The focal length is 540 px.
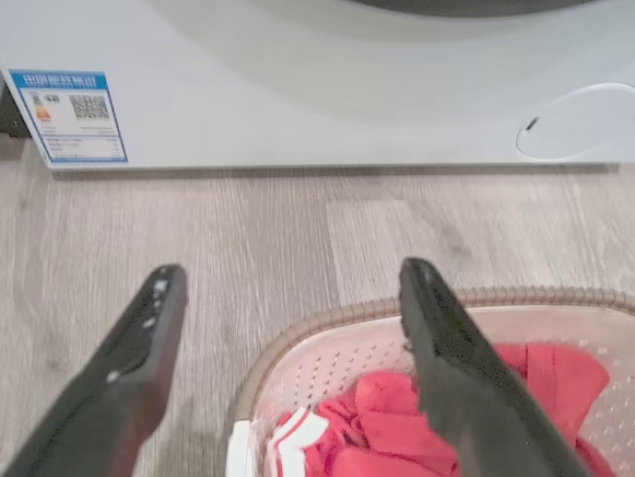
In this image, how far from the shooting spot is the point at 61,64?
37.0 cm

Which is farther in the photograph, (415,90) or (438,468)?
(415,90)

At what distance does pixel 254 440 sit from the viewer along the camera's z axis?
28.5 centimetres

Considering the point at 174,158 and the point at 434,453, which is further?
the point at 174,158

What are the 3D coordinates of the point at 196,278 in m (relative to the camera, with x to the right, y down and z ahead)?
(-0.108, 0.035, 0.477)

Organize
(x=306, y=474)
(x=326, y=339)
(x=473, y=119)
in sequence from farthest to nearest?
(x=473, y=119)
(x=306, y=474)
(x=326, y=339)

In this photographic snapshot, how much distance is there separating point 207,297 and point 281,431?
15.7 centimetres

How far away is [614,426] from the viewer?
377 mm

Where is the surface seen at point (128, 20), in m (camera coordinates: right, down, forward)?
(-0.125, -0.144, 0.343)

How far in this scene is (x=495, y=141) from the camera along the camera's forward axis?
51.3 cm

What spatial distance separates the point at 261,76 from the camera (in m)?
0.401

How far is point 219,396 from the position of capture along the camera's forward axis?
42.9 centimetres

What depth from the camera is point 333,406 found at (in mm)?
367

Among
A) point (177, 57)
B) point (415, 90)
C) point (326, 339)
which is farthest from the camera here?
point (415, 90)

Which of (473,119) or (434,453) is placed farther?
(473,119)

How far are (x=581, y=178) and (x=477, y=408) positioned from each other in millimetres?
594

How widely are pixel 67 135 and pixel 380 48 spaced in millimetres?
267

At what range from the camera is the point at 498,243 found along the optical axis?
0.537 metres

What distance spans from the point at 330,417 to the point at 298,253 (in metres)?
0.174

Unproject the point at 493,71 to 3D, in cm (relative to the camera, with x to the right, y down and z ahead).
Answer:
(14.1, -13.4, 42.4)

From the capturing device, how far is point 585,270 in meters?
0.537

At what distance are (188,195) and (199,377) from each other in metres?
0.178

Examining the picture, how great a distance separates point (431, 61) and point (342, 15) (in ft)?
0.285
